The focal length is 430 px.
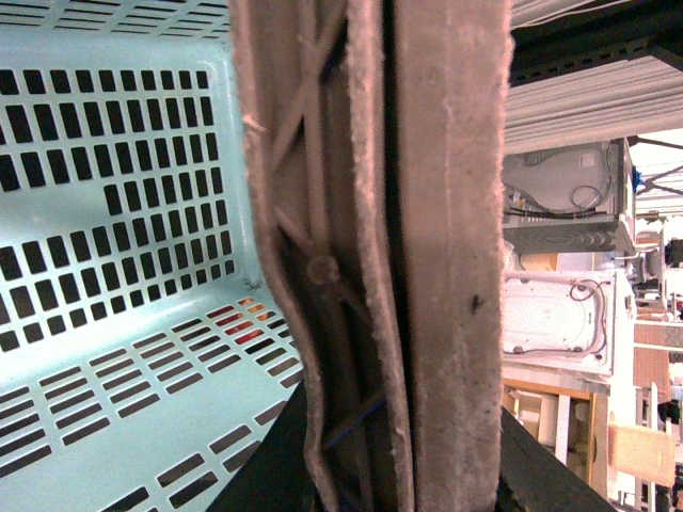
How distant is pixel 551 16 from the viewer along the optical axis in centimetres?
65.3

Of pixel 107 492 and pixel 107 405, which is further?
pixel 107 405

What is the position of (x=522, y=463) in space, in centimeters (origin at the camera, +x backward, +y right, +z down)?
(-7.3, 3.2, 3.5)

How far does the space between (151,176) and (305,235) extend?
0.867 feet

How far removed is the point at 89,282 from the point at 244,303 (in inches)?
4.59

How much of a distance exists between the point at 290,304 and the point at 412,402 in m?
0.028

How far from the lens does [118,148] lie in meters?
0.284

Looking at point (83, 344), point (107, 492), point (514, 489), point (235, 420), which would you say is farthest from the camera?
point (83, 344)

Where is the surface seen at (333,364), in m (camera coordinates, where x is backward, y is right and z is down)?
(-0.080, -0.001, 0.019)

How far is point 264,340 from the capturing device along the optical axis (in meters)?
0.319

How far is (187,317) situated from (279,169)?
294 mm

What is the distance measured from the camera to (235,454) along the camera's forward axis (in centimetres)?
23.3

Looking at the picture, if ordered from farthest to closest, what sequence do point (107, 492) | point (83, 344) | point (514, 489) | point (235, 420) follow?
point (83, 344) > point (235, 420) > point (107, 492) > point (514, 489)

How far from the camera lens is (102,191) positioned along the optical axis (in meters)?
0.285

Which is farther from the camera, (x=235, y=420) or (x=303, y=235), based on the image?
(x=235, y=420)

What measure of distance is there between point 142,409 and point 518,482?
25.0 cm

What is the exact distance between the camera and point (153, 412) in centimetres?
26.0

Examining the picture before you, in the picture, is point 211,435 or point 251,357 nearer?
point 211,435

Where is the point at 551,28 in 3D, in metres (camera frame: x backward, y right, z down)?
(-0.675, 0.337, -0.372)

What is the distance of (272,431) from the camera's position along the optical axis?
82 millimetres

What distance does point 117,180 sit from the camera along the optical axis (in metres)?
0.289

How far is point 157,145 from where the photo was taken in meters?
0.299
